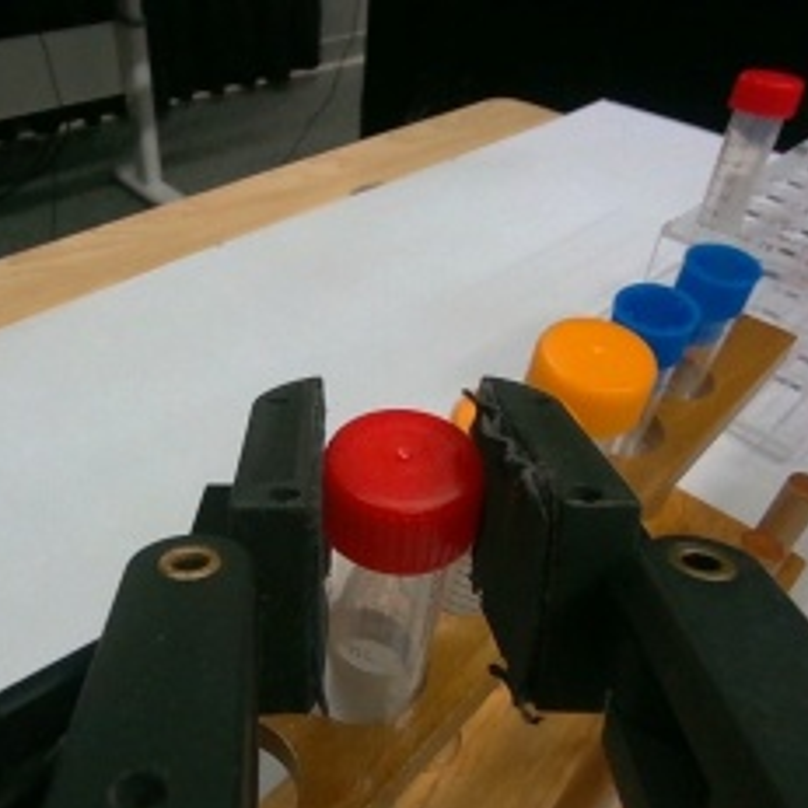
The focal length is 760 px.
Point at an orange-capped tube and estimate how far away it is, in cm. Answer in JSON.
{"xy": [592, 365], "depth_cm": 12.8}
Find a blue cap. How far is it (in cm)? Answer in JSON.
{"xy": [655, 309], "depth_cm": 15.3}
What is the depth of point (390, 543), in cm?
8.9
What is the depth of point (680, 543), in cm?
7.4
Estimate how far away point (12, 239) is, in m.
1.691
